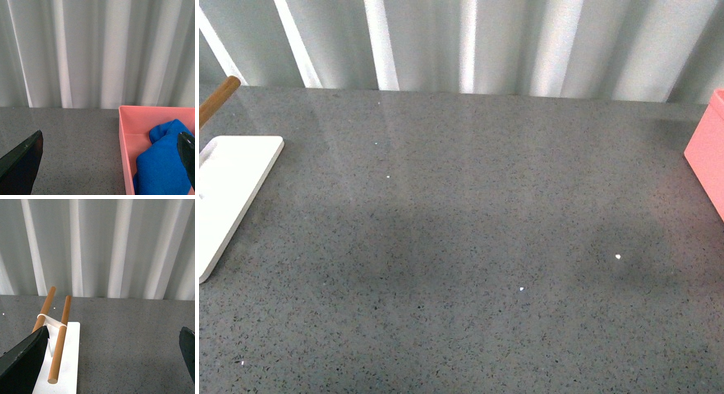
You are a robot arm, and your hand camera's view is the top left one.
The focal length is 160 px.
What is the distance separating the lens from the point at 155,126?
500mm

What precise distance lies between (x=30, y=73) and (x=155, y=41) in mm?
455

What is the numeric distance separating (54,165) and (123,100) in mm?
372

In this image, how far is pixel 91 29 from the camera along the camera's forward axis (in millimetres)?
543

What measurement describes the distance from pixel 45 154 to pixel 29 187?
0.405 metres

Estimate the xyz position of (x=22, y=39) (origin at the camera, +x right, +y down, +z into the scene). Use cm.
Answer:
(-24.9, -19.1, 52.7)

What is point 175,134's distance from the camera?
0.405 metres

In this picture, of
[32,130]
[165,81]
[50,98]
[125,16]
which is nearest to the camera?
[125,16]

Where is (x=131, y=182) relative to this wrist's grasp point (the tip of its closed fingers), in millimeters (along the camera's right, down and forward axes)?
(53, 123, 175)

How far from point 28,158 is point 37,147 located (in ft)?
0.036

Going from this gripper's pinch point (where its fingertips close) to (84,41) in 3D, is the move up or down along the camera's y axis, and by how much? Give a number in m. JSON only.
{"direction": "up", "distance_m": 0.215}

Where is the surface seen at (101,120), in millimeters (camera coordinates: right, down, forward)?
(16, 86, 609)

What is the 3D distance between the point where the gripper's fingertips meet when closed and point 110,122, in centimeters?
50.3

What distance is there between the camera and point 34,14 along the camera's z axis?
1.684ft

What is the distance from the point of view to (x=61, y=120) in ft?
1.979

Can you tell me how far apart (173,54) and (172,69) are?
0.190 ft

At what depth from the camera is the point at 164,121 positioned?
512 mm

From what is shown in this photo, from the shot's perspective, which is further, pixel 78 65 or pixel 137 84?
pixel 137 84

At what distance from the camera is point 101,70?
614mm

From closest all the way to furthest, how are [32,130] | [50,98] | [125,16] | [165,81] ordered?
1. [125,16]
2. [32,130]
3. [165,81]
4. [50,98]

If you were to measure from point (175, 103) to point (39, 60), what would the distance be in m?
0.578

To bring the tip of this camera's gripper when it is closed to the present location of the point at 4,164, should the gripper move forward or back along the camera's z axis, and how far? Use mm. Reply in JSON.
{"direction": "back", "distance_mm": 31}

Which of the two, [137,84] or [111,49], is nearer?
[111,49]

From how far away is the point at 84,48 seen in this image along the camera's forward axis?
22.34 inches

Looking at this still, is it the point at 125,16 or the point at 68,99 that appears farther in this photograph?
the point at 68,99

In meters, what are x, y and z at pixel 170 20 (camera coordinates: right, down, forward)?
(0.219, -0.233, 0.490)

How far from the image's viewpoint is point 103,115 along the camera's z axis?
634 millimetres
